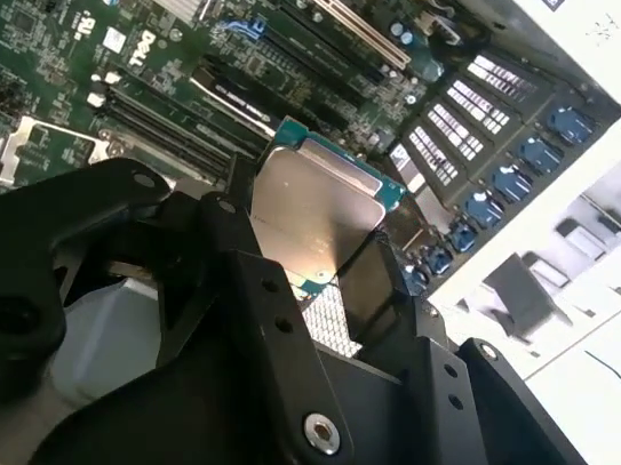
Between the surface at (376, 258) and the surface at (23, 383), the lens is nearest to the surface at (23, 383).
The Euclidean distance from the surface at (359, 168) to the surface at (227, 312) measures 2.8 in.
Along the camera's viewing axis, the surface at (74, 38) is 11.8 in out.
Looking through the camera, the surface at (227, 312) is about 3.3 in away.
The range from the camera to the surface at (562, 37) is 7.2 in.
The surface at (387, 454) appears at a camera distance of 2.9 in.
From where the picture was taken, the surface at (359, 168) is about 5.4 in away.
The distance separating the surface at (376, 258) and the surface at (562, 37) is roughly 4.9 in.
